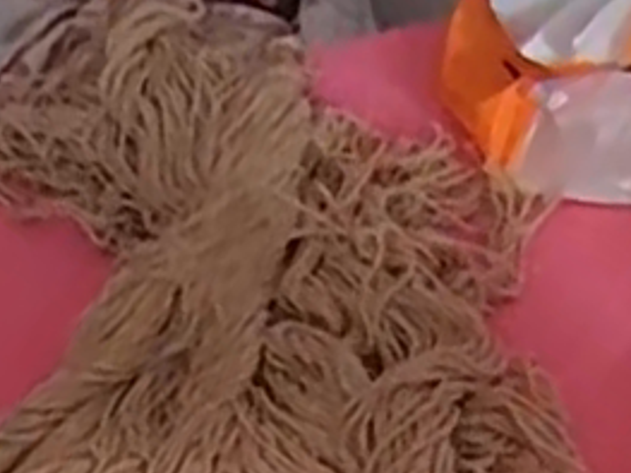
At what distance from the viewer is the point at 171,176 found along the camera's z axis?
59.6cm

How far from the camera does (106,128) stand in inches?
24.67

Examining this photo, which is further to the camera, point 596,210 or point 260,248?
point 596,210

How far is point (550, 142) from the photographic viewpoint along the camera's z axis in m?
0.635

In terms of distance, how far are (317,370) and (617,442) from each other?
0.108 m

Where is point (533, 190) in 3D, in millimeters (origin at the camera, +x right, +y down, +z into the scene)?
(97, -20, 621)

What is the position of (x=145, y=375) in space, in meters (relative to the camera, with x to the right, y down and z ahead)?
(-0.058, 0.048, 0.492)

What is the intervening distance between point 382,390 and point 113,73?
0.732 feet

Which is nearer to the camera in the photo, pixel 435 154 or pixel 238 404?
pixel 238 404

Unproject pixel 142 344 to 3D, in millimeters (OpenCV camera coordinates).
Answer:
(-60, 38, 496)

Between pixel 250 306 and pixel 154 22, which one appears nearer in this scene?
pixel 250 306

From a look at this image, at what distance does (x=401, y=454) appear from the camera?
0.456m

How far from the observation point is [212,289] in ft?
1.652

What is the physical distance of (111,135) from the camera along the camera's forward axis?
62.7 centimetres

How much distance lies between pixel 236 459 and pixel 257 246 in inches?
3.83

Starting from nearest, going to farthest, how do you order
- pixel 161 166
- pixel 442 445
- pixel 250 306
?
1. pixel 442 445
2. pixel 250 306
3. pixel 161 166

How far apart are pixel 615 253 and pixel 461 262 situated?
0.252ft

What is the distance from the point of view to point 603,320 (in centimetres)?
54.3

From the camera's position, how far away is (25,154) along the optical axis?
2.162 ft

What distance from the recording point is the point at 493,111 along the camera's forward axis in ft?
2.118

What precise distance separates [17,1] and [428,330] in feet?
2.999

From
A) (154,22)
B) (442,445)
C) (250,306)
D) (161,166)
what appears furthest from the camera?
(154,22)

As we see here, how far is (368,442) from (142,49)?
0.254 metres
